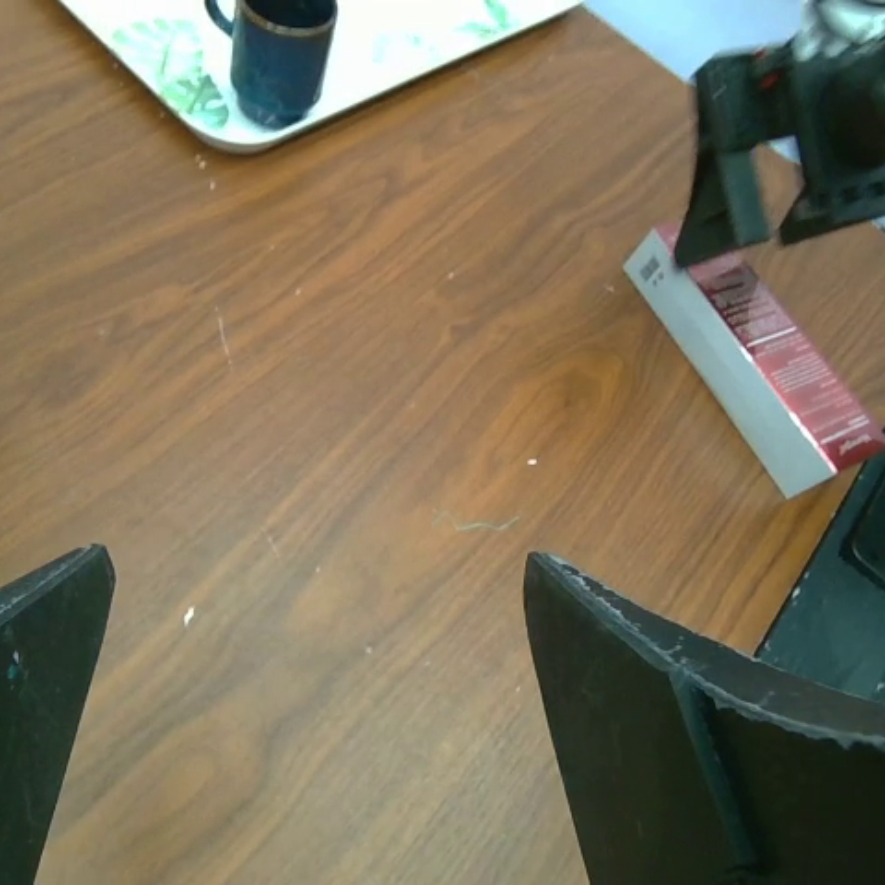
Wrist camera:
Query: Where would you grab the red toothpaste carton at [808, 428], its right or left side, to pull it out toward the nearest side edge of the image?
Result: Right
Query: If the photo were flipped horizontally, which side would the red toothpaste carton at [808, 428] be on, left or right?
Result: Left
Query: In the picture, is moving to the cup from the centre a move towards or away from the left edge?
Result: Towards
Query: If the cup were nudged toward the picture's centre line, which way would it travel, left or right?
Result: Right
